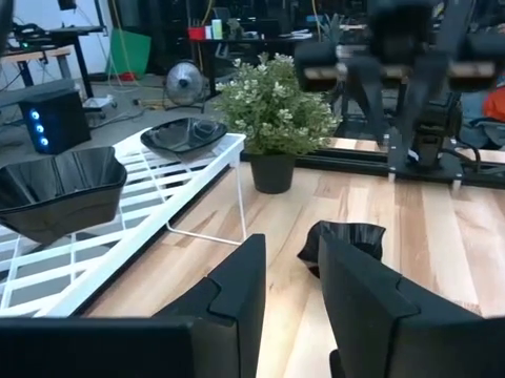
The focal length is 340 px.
TCP advance needed to reach the plant at x=285, y=120 - 39 centimeters
offset to the white lattice rack at x=44, y=278, gripper frame - 14 centimeters left, then 6 centimeters down, then 8 centimeters forward
